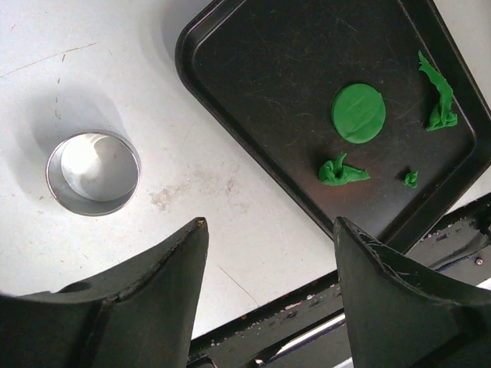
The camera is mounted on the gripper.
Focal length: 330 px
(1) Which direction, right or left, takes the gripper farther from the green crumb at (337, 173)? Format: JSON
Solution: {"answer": "left"}
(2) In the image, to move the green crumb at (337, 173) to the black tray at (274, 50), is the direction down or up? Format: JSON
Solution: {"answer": "up"}
